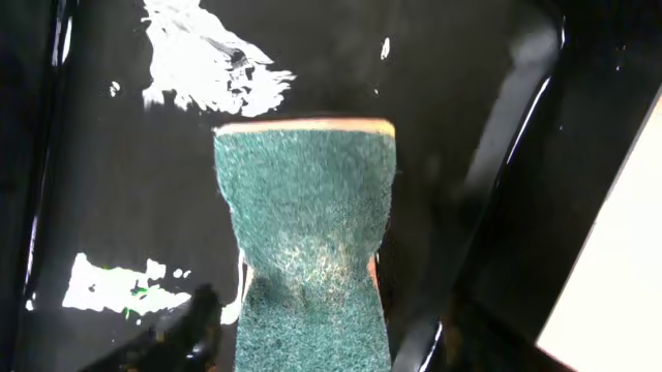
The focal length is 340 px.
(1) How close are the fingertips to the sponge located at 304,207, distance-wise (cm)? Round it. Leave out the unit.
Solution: 3
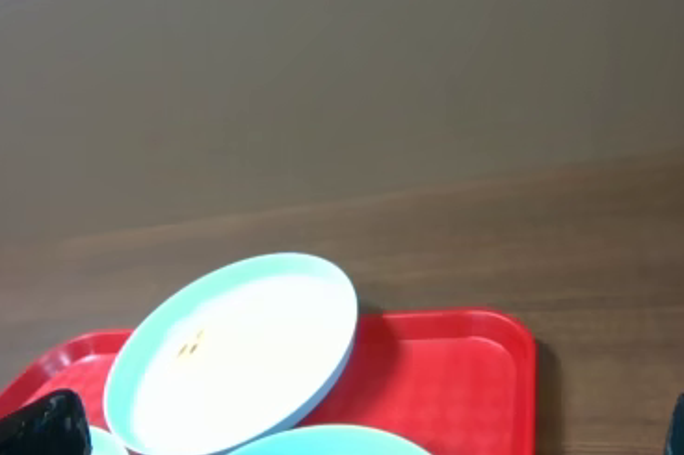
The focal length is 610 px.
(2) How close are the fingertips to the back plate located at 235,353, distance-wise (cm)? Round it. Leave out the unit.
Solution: 37
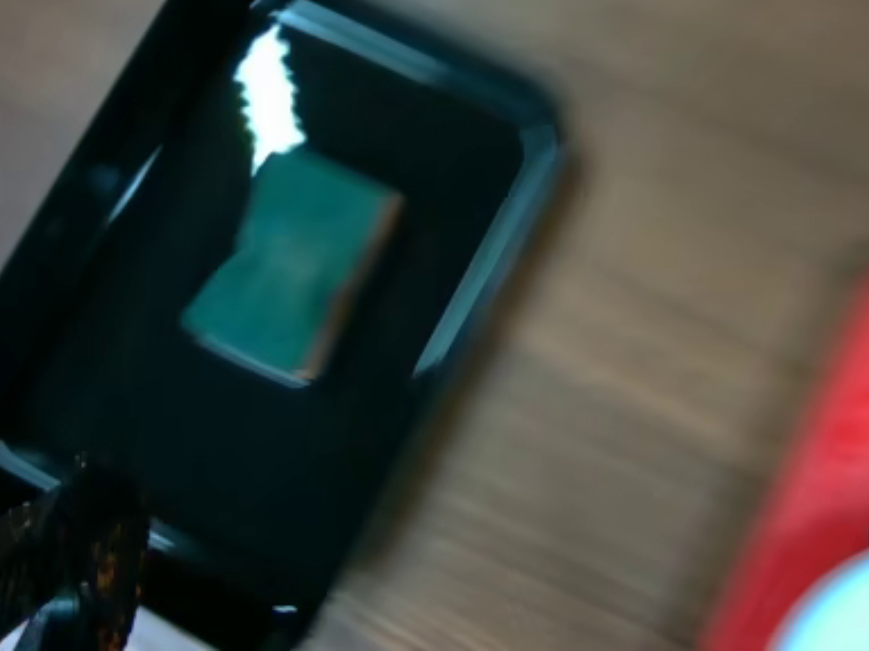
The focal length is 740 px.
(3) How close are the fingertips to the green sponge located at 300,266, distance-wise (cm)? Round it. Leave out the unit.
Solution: 24
